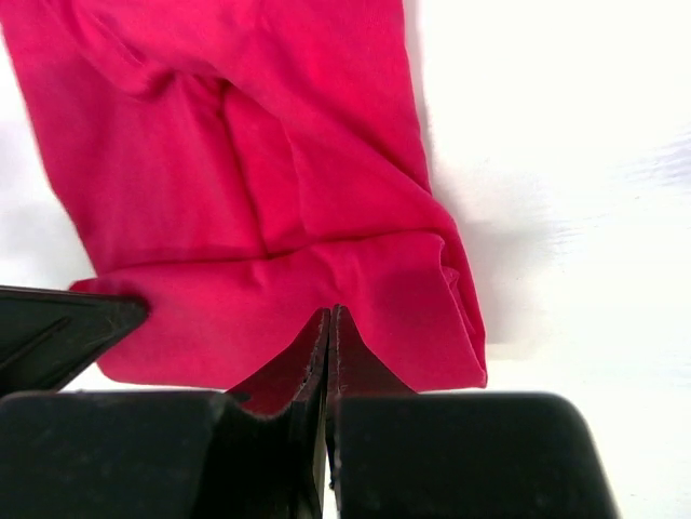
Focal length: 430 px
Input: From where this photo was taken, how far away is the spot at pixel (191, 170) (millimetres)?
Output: 212 millimetres
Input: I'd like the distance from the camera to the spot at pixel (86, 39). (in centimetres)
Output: 20.3 centimetres
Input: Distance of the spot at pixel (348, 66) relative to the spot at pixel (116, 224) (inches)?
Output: 6.4 inches
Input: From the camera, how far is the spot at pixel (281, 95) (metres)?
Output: 0.167 metres
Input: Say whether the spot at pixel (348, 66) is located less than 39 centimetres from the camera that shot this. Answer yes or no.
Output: yes
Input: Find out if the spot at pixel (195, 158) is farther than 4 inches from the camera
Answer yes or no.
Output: yes
